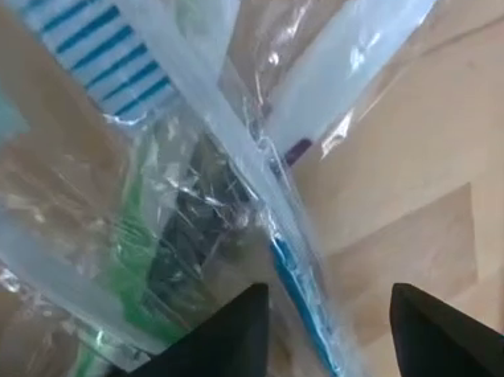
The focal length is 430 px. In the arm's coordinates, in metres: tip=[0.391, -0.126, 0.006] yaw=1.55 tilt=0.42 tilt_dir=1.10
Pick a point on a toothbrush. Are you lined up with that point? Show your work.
Toothbrush: at (343, 60)
Where the gripper would land: (318, 276)
Offset right in the picture ≈ 0.004 m
Offset up in the picture ≈ 0.057 m
Picture right, in the arm's axes = (cos(yaw), sin(yaw)) = (cos(1.55), sin(1.55)) = (0.021, 1.000)
Picture up, in the arm's axes = (-sin(yaw), cos(yaw)) = (-1.000, 0.021)
Move = offset right × picture right + offset up × picture up = 0.004 × (0.021, 1.000) + 0.057 × (-1.000, 0.021) = (-0.057, 0.005) m
New position = tip + move = (0.391, -0.126) + (-0.057, 0.005) = (0.334, -0.121) m
Distance to move = √((-0.057)² + 0.005²) = 0.057 m
Lined up (within 0.02 m)? 0.057 ≥ 0.02, so no
